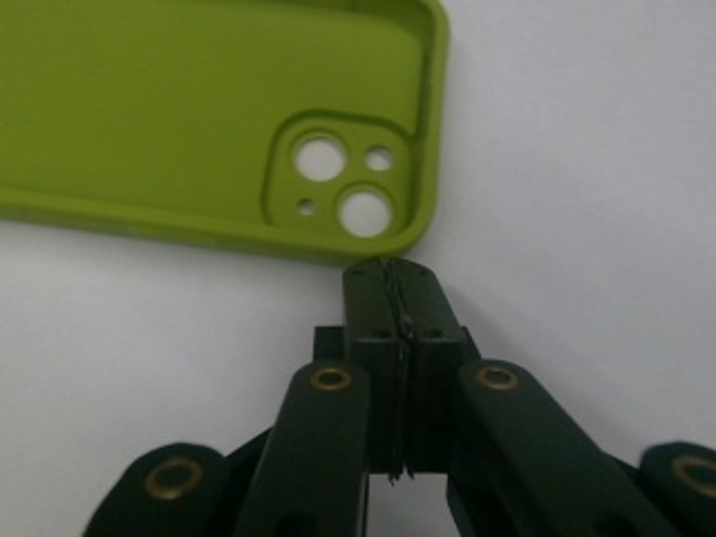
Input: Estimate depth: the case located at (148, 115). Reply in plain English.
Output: Depth: 4.3 in.
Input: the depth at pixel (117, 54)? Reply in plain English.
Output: 4.5 in from the camera.
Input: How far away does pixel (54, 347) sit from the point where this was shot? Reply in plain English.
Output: Depth: 4.2 in.
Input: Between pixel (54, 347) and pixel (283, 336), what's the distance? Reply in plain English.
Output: I get 2.0 in.
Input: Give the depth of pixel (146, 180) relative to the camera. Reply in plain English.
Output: Looks like 4.1 in.
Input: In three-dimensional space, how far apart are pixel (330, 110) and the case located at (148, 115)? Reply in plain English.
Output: About 1.7 in.
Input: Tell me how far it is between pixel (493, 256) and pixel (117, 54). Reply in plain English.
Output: Somewhere around 4.1 in.
